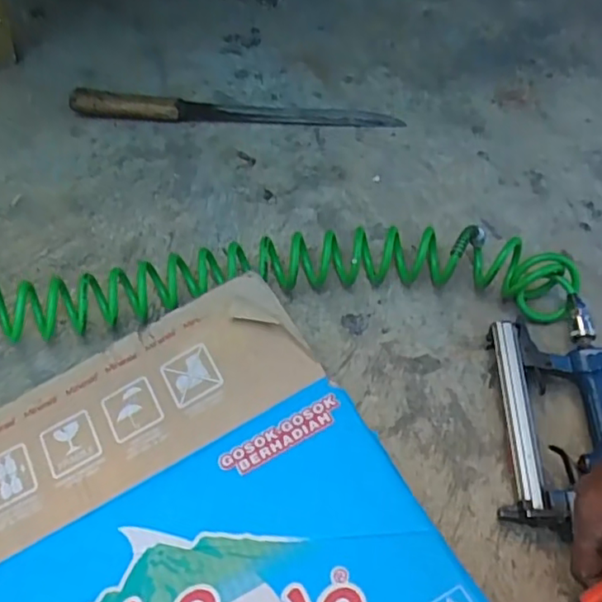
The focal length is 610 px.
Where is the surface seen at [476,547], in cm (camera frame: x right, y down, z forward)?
(14.7, 20.7, 51.4)

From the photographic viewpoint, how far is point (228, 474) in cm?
50.9

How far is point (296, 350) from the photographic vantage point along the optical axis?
0.553 metres

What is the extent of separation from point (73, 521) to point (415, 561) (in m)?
0.279

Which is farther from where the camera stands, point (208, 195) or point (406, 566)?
point (208, 195)

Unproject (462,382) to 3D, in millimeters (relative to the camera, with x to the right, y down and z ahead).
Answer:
(158, 80, 600)

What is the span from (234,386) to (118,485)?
128mm

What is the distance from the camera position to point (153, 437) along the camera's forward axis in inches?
21.15

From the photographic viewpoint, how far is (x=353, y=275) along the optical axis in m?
0.625

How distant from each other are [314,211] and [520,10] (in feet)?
1.679

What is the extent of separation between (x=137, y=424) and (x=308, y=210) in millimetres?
309

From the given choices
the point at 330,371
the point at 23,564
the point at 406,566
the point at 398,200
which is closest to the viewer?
the point at 406,566

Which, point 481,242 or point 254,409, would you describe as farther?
point 481,242

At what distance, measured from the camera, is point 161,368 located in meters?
0.566

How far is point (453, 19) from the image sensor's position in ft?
2.943

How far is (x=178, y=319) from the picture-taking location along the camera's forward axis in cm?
58.6

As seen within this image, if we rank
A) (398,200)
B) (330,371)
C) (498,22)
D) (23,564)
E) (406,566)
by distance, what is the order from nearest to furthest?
1. (406,566)
2. (23,564)
3. (330,371)
4. (398,200)
5. (498,22)

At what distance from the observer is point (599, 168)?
75.3 cm

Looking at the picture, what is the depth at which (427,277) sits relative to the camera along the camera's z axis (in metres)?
0.658

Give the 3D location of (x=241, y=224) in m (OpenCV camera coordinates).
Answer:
(-0.067, -0.087, 0.692)

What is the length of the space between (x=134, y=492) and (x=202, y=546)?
0.260 ft

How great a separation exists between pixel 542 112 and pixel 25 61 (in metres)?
0.691

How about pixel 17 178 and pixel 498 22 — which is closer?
pixel 17 178
